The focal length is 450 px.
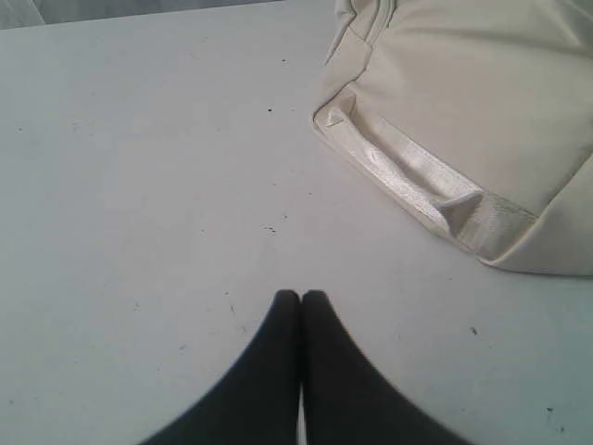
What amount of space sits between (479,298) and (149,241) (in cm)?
22.0

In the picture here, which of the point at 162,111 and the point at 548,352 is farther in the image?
the point at 162,111

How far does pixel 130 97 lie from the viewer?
49.0 centimetres

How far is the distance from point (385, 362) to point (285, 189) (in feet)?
0.52

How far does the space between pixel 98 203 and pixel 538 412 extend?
0.32 metres

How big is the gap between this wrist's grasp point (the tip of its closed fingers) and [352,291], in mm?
158

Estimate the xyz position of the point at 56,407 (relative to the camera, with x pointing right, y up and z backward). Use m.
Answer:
(-0.125, -0.107, -0.240)

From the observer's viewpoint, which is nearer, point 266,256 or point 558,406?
point 558,406

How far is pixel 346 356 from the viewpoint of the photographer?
3.31 inches

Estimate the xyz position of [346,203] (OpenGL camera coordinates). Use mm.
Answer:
(38, -1, -332)

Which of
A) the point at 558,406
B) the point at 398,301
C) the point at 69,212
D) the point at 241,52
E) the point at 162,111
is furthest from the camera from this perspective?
the point at 241,52

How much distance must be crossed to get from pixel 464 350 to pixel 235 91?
13.55 inches

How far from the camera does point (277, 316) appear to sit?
0.10m

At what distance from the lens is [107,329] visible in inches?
10.78

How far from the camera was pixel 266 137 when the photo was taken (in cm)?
41.1

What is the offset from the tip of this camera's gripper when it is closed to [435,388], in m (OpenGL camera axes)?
(0.067, -0.060, -0.108)

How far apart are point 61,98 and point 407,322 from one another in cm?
44.2

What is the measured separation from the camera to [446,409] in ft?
0.72

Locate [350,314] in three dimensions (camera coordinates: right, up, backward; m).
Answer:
(0.032, -0.065, -0.262)

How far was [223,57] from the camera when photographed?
546mm

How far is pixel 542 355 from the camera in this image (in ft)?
0.77

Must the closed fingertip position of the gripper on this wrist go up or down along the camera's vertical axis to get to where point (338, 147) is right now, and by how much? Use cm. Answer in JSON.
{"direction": "up", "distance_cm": 7.7}

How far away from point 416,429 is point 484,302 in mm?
220

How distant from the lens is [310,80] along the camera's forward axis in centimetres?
48.3

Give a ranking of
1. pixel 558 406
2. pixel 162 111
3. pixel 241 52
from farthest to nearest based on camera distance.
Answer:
pixel 241 52, pixel 162 111, pixel 558 406

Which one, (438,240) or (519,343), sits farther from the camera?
(438,240)

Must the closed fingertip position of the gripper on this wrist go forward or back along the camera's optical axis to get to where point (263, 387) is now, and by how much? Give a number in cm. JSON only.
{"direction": "back", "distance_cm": 4.6}
